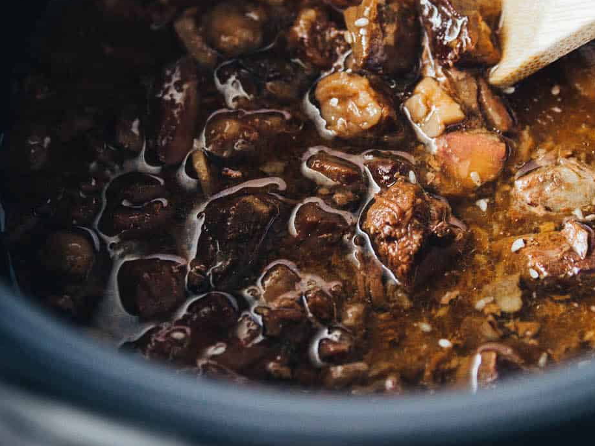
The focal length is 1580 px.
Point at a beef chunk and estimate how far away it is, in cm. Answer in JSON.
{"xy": [571, 184], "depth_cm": 42.3}
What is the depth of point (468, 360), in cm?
39.7
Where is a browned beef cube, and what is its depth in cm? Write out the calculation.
Location: (412, 233)
Edge pixels: (381, 192), (440, 268)
Size in pixels = √((440 - 381)² + (268 - 192)²) = 96 px
Actual size ≈ 2.5 cm
Distance from the camera = focal length × actual size / size in pixels = 1580 × 2.5 / 96 = 41.1 cm
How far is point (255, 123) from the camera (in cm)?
43.3
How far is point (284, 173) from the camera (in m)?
0.430
